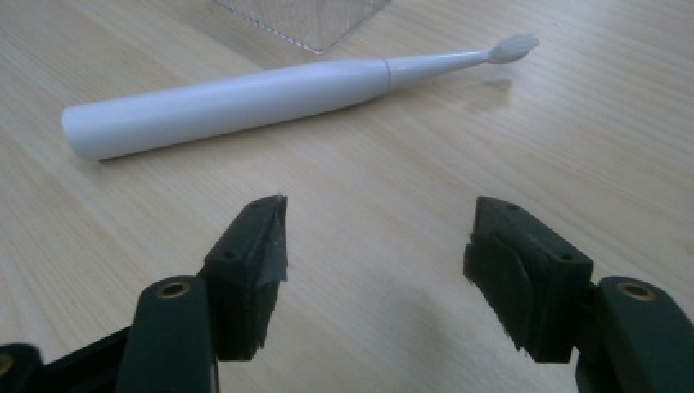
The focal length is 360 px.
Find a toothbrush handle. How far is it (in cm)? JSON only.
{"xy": [117, 126], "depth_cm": 16.0}
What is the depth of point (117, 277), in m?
0.144
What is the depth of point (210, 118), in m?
0.167
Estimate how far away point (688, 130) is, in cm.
17.6
